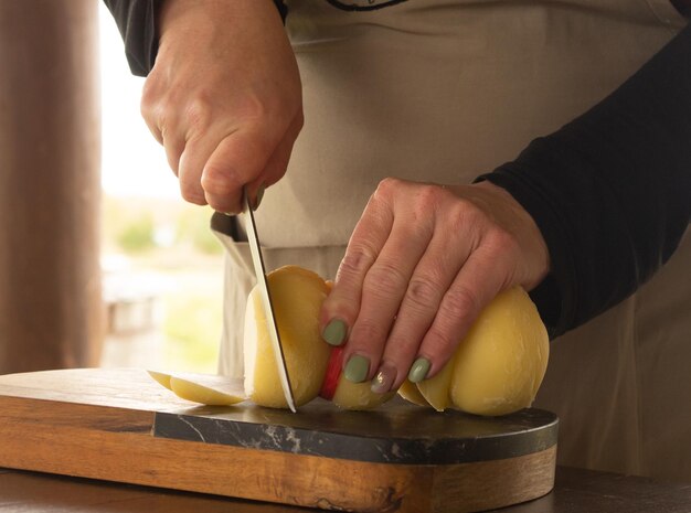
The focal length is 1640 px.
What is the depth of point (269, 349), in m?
0.90
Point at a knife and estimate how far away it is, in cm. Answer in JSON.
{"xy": [267, 299], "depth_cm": 88.7}
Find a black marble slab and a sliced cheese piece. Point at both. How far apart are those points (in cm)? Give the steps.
Black marble slab: at (365, 431), depth ≈ 83.6 cm
Sliced cheese piece: at (201, 387), depth ≈ 89.9 cm
Difference in the image plane ≈ 9.1 cm
Depth difference = 89.9 − 83.6 = 6.3 cm
Straight-line distance = √(difference in the image plane² + depth difference²) = √(9.1² + 6.3²) = 11.1 cm
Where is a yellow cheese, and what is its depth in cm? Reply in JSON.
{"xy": [294, 338], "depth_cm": 90.3}
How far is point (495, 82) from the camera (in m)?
1.10
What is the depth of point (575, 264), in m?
0.97
